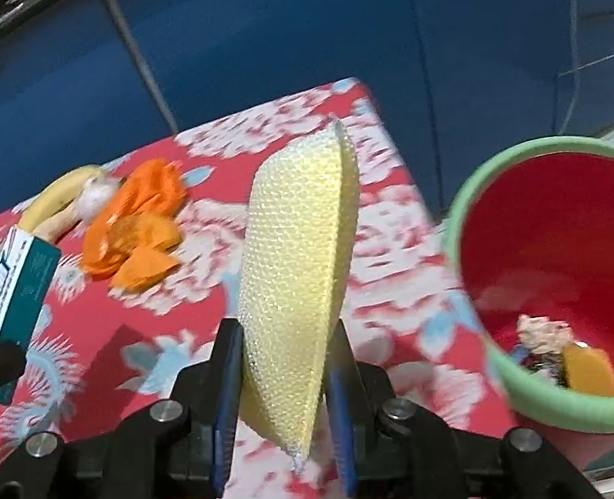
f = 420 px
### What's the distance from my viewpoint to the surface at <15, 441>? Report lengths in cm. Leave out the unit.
22.4

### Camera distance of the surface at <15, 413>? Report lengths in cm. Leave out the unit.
24.3

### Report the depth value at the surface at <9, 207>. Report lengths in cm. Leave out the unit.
60.4

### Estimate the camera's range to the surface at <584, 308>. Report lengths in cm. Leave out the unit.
39.5

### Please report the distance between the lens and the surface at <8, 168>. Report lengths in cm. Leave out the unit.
56.4

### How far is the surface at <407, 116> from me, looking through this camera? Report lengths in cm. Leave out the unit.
75.8

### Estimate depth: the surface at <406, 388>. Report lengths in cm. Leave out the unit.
19.7

